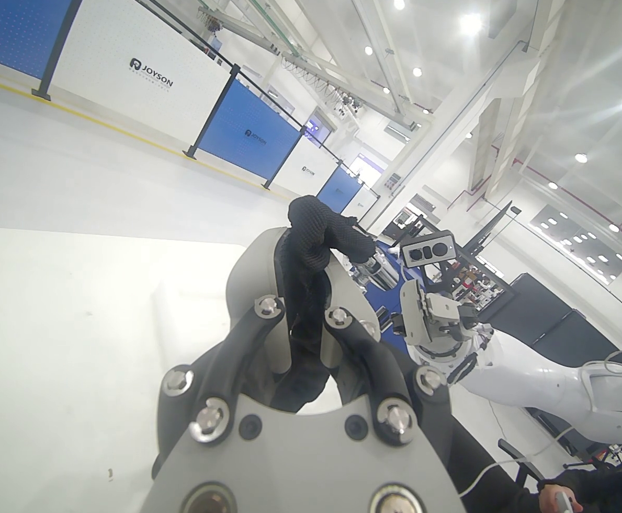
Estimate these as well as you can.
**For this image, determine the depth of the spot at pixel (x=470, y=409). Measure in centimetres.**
about 259.5 centimetres

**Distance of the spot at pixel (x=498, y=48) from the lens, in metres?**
about 2.934 metres

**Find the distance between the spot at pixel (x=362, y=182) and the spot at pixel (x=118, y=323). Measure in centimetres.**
about 600.6 centimetres

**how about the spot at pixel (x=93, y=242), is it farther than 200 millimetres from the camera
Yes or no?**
yes

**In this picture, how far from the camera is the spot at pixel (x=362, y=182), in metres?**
about 5.875 metres

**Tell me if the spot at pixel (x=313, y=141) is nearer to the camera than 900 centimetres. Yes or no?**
yes

